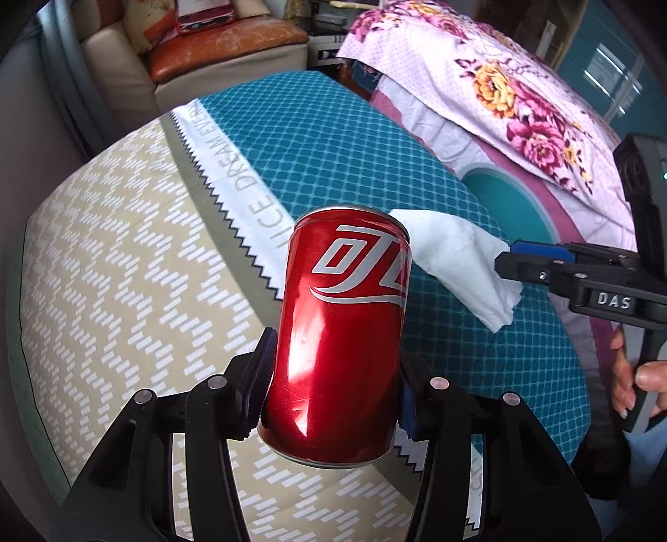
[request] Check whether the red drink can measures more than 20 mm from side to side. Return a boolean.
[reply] True
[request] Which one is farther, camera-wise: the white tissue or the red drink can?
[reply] Between the red drink can and the white tissue, the one that lies farther from the camera is the white tissue.
